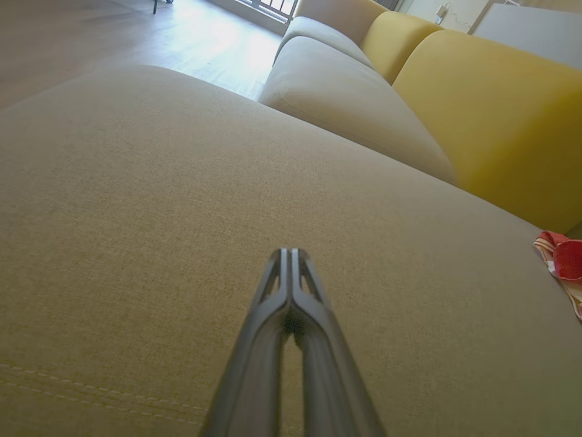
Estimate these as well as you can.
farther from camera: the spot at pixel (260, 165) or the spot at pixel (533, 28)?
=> spot at pixel (533, 28)
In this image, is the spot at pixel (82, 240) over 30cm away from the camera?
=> no
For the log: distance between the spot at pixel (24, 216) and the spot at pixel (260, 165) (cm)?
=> 20.6
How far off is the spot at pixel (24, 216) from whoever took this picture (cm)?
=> 18.8
